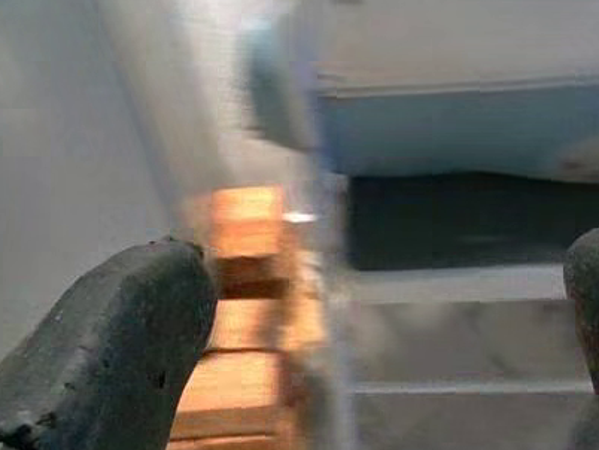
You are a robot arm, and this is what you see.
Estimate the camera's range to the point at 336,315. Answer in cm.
approx. 68.3 centimeters
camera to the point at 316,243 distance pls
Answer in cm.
approx. 65.5 centimeters
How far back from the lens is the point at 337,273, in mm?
approx. 629 millimeters
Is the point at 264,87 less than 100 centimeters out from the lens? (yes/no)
yes
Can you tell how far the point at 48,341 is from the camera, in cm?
approx. 6.8 centimeters
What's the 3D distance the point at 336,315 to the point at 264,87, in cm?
approx. 28.1 centimeters
